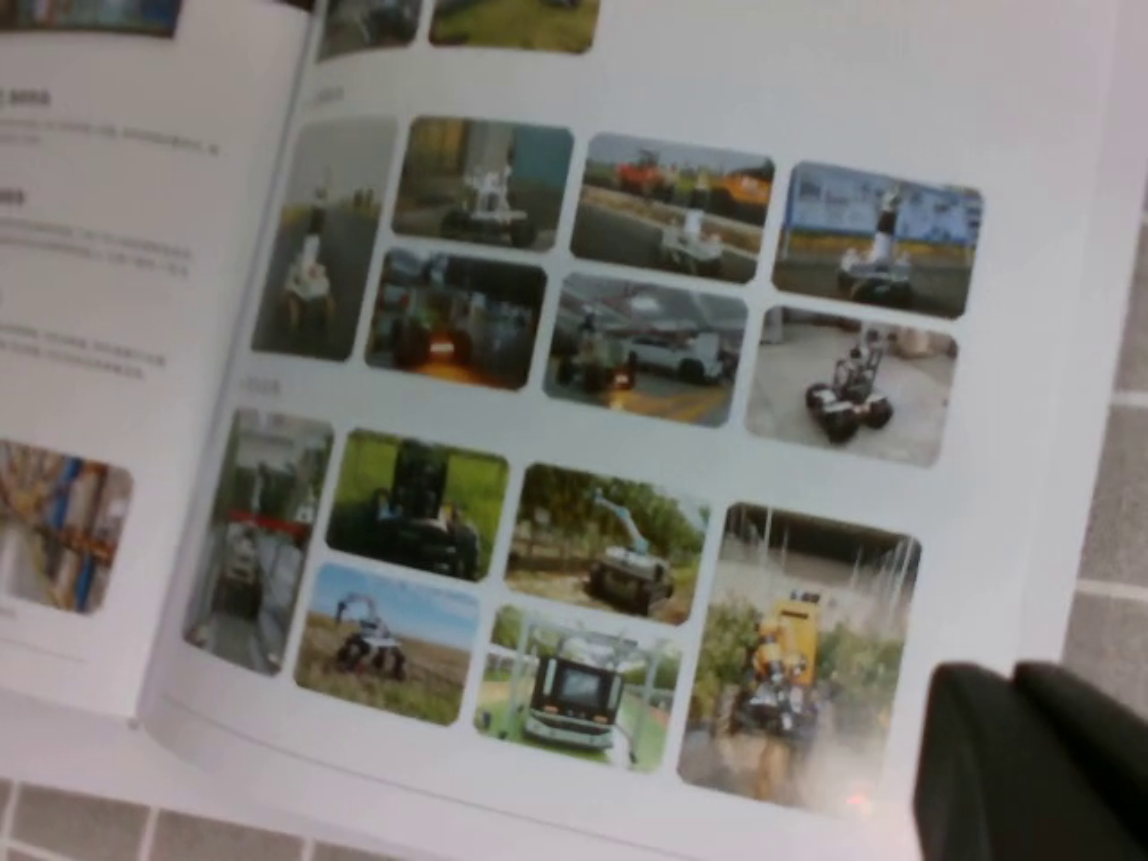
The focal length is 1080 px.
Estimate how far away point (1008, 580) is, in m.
0.22
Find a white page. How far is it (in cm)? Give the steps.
Location: (919, 94)
Endpoints: (244, 332), (1086, 483)
Apparent size = sqrt((1086 - 244)**2 + (483 - 332)**2) = 855 px
Real size ~ 19.9 cm
Distance from the camera = focal length * real size / apparent size = 1080 * 19.9 / 855 = 25.1 cm
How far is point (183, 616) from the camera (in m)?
0.27
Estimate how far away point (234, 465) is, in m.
0.27
